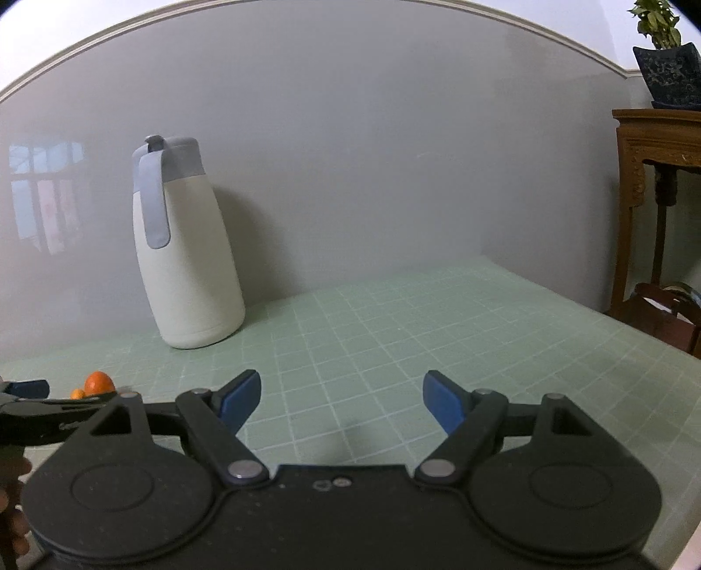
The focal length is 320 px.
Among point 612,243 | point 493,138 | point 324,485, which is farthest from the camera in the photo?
point 612,243

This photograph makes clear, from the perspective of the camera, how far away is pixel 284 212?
1.572 ft

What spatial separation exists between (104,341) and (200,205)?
30.5 centimetres

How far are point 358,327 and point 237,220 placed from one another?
9.74 inches

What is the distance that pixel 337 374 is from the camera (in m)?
0.30

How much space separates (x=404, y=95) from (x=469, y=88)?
0.14m

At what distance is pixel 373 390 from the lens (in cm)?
26.9

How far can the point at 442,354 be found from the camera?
0.997ft

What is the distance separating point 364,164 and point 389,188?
0.06 meters

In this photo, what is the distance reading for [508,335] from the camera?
311 millimetres

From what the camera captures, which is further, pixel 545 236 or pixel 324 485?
pixel 545 236

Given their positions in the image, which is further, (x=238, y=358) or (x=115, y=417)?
(x=238, y=358)

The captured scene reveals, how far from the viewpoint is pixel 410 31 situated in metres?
0.43

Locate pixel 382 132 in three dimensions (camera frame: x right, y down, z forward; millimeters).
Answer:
(65, -270, 476)

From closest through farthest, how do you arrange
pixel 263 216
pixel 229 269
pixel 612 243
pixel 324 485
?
pixel 324 485 → pixel 229 269 → pixel 263 216 → pixel 612 243

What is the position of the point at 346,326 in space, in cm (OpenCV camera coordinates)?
(0.5, 3.2, 38.9)

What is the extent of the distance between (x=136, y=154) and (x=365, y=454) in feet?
1.30

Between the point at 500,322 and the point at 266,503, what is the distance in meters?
0.35

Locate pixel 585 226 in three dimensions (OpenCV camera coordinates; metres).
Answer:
(0.623, -0.187, 0.654)

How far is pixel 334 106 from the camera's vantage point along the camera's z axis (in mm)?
445

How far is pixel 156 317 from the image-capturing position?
37.8cm

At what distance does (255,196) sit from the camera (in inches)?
18.11

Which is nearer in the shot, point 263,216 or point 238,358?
point 238,358
